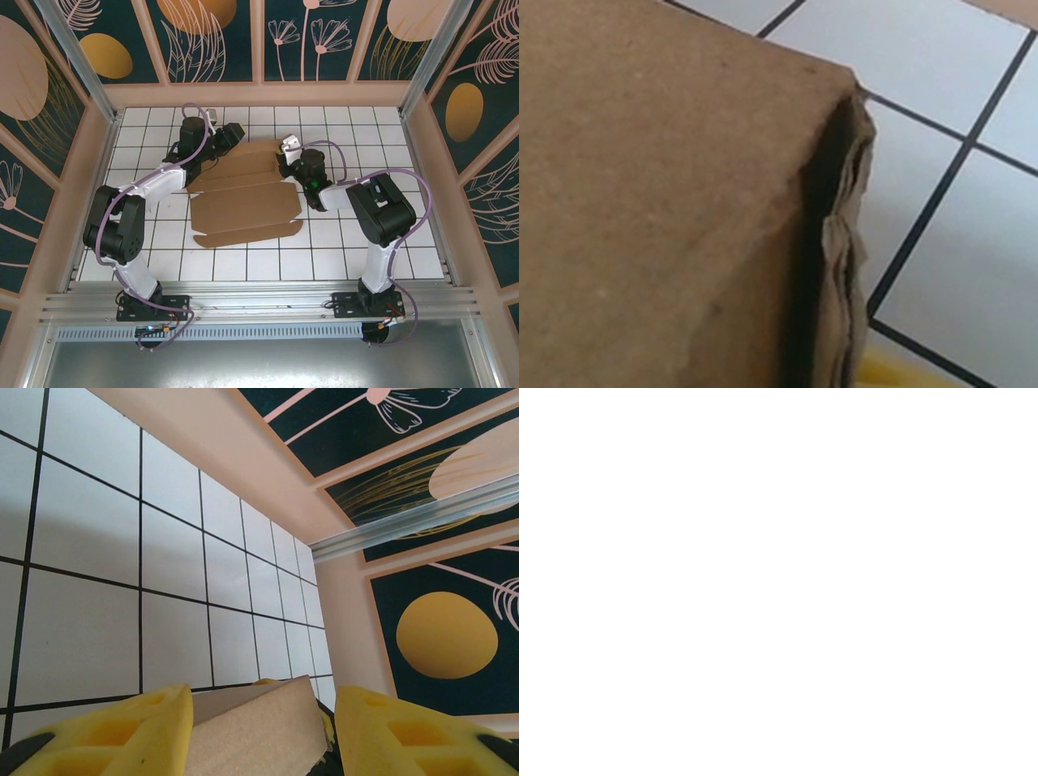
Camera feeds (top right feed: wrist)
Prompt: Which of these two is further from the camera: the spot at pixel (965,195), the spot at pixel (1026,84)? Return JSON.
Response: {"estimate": "spot at pixel (1026,84)"}

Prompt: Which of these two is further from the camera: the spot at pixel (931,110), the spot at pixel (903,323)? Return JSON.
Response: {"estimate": "spot at pixel (931,110)"}

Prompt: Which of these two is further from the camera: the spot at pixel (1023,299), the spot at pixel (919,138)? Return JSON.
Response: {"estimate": "spot at pixel (919,138)"}

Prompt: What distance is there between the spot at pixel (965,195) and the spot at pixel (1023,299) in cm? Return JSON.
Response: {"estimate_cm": 4.5}

